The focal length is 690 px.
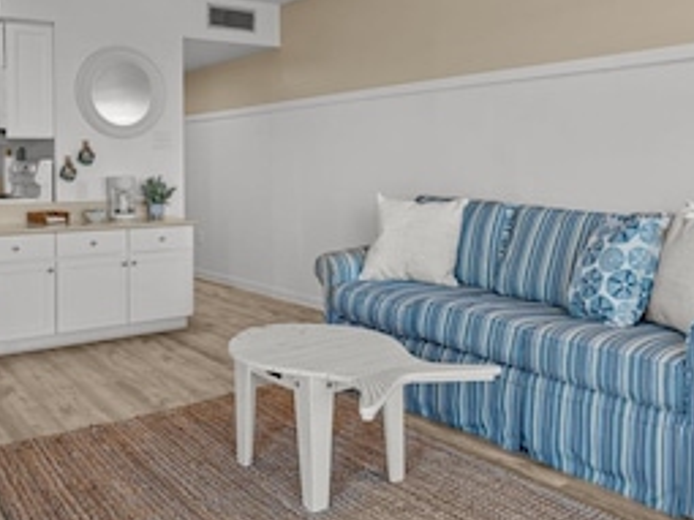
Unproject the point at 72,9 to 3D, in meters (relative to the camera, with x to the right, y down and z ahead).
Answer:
(-1.97, -1.80, 4.67)

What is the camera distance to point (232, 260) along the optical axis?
6723mm

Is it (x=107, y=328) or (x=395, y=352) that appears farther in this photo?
(x=107, y=328)

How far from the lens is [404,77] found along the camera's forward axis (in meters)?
4.73

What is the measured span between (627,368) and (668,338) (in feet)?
0.77

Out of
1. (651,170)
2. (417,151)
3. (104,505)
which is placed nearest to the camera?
(104,505)

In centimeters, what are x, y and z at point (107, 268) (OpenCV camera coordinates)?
(-163, 3, 464)

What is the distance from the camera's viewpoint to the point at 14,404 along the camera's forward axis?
3.54 m

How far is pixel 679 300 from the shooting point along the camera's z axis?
2.76 metres

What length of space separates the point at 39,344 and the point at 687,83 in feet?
13.2

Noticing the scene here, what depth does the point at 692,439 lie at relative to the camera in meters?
2.45

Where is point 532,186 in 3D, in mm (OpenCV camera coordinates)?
(1041, -447, 3985)

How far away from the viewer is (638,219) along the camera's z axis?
3.07 m

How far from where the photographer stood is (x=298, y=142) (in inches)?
226

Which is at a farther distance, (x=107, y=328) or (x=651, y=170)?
(x=107, y=328)

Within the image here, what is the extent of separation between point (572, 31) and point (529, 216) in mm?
1048

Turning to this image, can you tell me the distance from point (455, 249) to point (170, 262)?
7.00 feet

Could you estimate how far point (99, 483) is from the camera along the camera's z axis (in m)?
2.67

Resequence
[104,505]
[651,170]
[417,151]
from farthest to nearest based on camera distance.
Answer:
1. [417,151]
2. [651,170]
3. [104,505]

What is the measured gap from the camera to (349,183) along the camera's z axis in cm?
524

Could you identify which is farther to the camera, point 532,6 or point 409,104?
point 409,104

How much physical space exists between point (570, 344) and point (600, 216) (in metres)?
0.86

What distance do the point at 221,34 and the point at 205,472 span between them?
3.84 m
